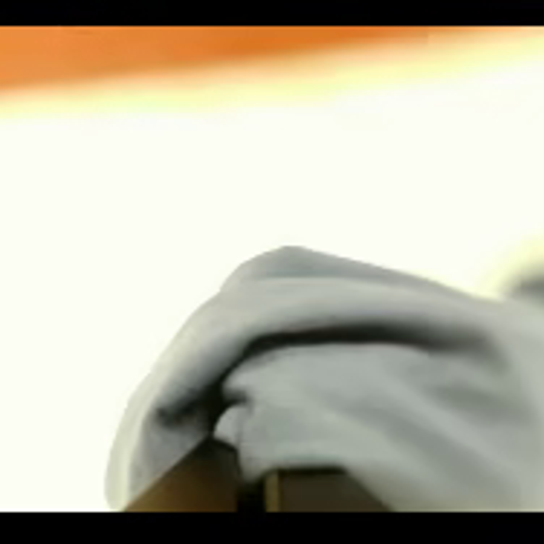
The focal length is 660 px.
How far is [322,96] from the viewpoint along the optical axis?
0.468m

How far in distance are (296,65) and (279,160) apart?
0.242ft

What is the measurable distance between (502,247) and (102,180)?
0.273 metres

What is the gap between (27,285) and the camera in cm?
47.3

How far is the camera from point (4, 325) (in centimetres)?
47.3

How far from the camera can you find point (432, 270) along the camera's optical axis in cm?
42.1

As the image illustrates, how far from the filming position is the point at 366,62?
0.467 metres

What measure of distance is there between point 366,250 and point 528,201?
0.103 m

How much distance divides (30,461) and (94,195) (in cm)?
19.3

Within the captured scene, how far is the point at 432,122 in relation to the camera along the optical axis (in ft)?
1.461

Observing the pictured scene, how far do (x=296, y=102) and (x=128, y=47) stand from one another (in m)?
0.129

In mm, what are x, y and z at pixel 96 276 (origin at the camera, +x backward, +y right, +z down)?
(-463, -123, 3)

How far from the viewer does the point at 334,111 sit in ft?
1.519

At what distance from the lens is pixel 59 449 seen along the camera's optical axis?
448 millimetres

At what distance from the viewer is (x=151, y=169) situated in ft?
1.532

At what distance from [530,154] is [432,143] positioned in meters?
0.060

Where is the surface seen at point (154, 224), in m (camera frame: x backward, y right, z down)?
(-0.459, -0.081, -0.033)

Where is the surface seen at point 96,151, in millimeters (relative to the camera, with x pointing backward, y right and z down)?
(-478, -126, -86)
